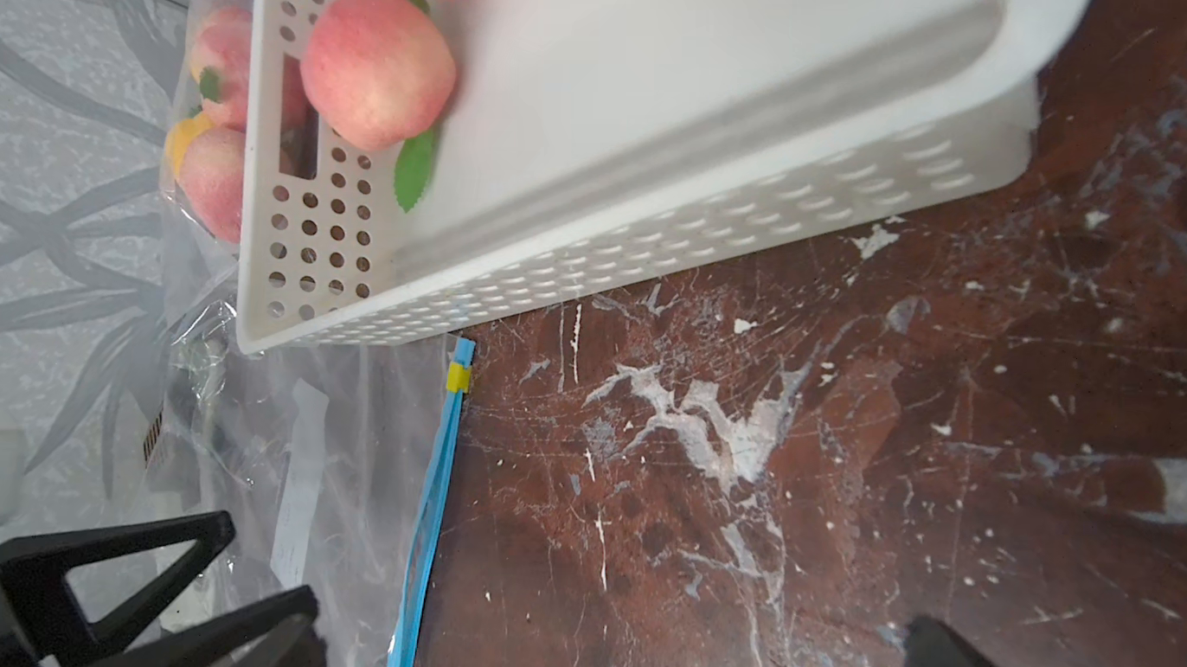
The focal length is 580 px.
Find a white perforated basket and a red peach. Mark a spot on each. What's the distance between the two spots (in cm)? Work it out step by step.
White perforated basket: pixel (750, 70), depth ≈ 21.1 cm
Red peach: pixel (214, 160), depth ≈ 41.3 cm
Gap in the image plane ≈ 33.1 cm
Depth gap = 41.3 − 21.1 = 20.2 cm
Distance = √(gap in the image plane² + depth gap²) = √(33.1² + 20.2²) = 38.8 cm
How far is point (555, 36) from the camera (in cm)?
28.0
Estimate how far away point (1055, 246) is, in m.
0.151
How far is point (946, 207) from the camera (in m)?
0.169
